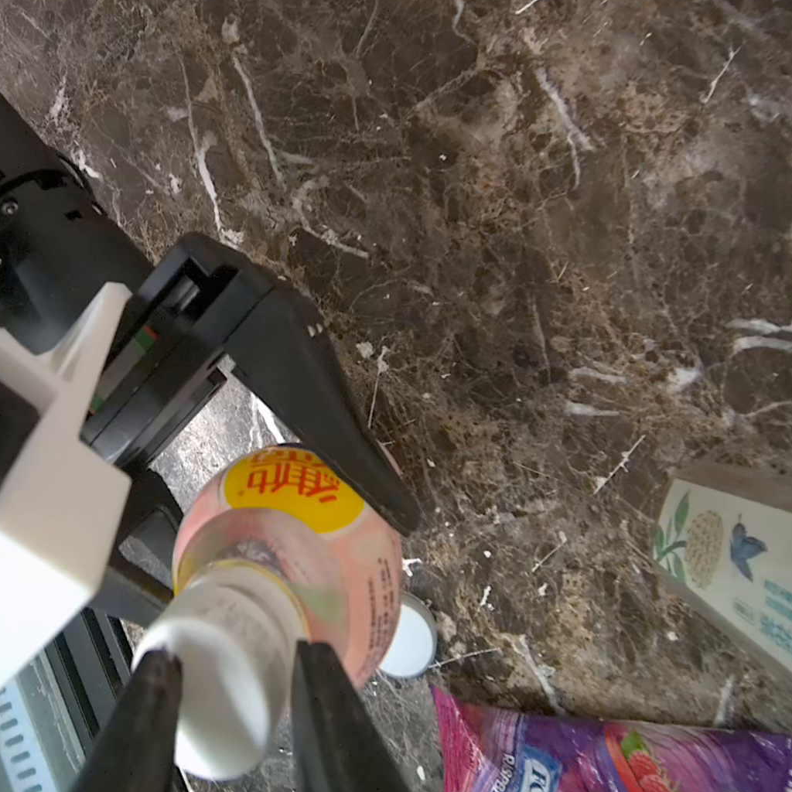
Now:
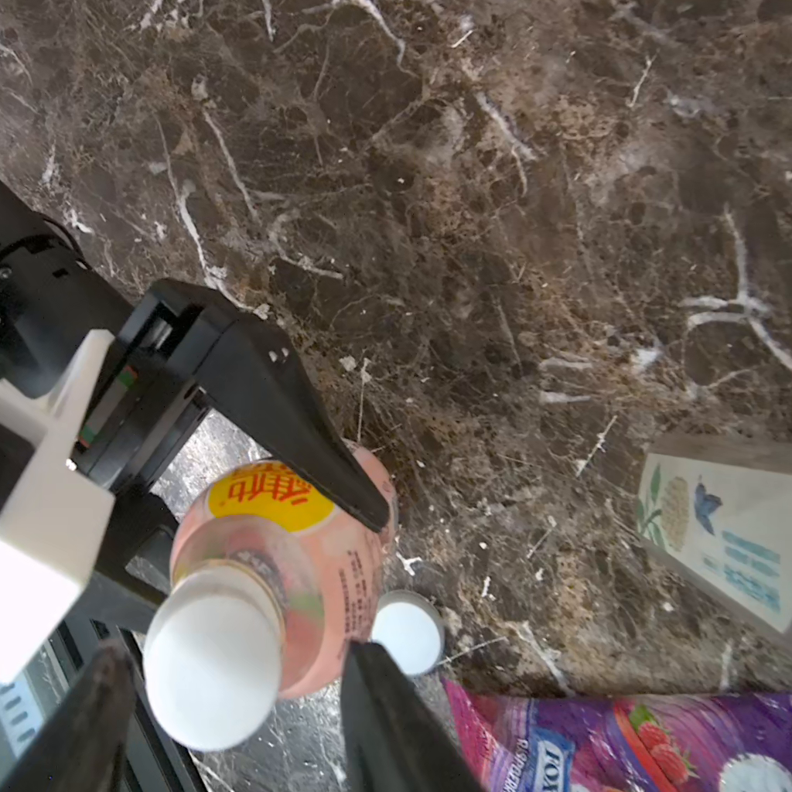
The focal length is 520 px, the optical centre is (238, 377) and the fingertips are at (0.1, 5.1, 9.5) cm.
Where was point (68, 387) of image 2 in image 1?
[79, 346]
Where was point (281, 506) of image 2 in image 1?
[307, 503]
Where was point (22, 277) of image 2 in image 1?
[29, 215]
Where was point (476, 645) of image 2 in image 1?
[468, 653]
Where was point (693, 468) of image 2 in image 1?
[733, 505]
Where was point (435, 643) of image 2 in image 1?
[428, 648]
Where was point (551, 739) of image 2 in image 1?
[538, 757]
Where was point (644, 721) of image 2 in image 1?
[636, 749]
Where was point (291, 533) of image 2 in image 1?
[318, 534]
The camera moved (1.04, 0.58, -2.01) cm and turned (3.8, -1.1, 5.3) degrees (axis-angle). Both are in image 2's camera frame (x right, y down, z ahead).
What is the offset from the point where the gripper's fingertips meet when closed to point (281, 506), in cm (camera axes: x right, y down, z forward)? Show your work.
Match in image 1: (307, 503)
Lens distortion: small
Corrected for the turn = (307, 503) rotated by (-3.8, 1.1, -5.3) degrees = (332, 533)
Disparity in x = 332 - 281 = 51 px
Pixels from centre = 332 - 238 = 94 px
Depth = (focal length * move right - pixels from centre * move ahead) / disparity = (520 * 1.04 - 94 * (-2.01)) / 51 = (540.8 - (-188.94)) / 51 = 729.74 / 51 = 14.3 cm
Right of the camera ≈ 1.2 cm
Down from the camera ≈ 3.3 cm
Offset = (right, down, depth) - fingertips = (1.2, 3.3, 14.3) - (0.1, 5.1, 9.5) = (1.1, -1.8, 4.8) cm
Would closing now pinch that exact spot? no
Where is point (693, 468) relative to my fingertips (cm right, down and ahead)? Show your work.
Match in image 1: (733, 505)
Lens distortion: small
Corrected for the turn = (733, 505) rotated by (-3.8, 1.1, -5.3) degrees = (772, 496)
Disparity in x = 772 - 693 = 79 px
Pixels from centre = 772 - 238 = 534 px
Depth = (focal length * move right - pixels from centre * move ahead) / disparity = (520 * 1.04 - 534 * (-2.01)) / 79 = (540.8 - (-1073.34)) / 79 = 1614.14 / 79 = 20.4 cm
Right of the camera ≈ 17.9 cm
Down from the camera ≈ 3.3 cm
Offset = (right, down, depth) - fingertips = (17.9, 3.3, 20.4) - (0.1, 5.1, 9.5) = (17.8, -1.8, 10.9) cm
Would closing now pinch that exact spot? no
